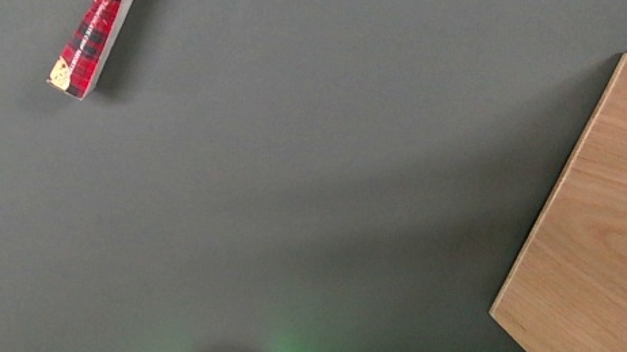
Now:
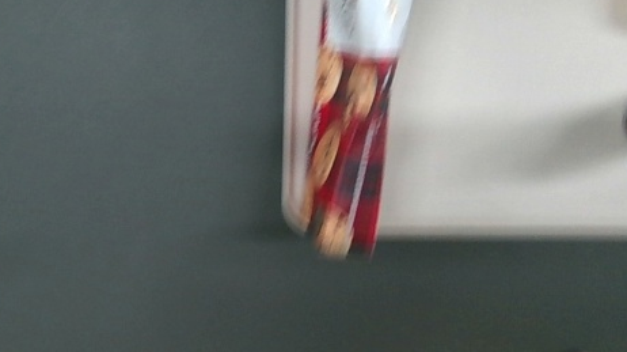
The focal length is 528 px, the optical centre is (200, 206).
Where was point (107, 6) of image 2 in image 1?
out of view
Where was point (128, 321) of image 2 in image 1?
[234, 81]
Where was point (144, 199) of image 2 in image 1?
out of view
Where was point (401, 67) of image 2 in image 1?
out of view
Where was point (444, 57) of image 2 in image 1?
out of view
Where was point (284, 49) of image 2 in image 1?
out of view
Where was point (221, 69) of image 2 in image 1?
out of view
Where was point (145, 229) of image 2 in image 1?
out of view
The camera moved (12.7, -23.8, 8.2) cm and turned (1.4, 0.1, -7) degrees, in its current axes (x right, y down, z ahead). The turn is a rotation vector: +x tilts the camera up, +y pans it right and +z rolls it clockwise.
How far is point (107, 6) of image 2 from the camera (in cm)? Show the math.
Same point in image 1: out of view, so can't triangulate
Depth by eye ≈ 43.6 cm
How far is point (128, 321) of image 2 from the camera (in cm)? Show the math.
Same point in image 1: (234, 81)
Lens distortion: small
Without the rotation = (234, 81) rotated by (-1.4, -0.1, 7) degrees = (247, 100)
Parallax in y = 100 - 321 = -221 px
Pixels from centre = 100 - 206 = -106 px
Depth = (focal length × move down - pixels from centre × move ahead) / parallax = (528 × (-23.8) - (-106) × 8.2) / (-221) = (-12566.4 - (-869.2)) / (-221) = -11697.2 / (-221) = 52.9 cm
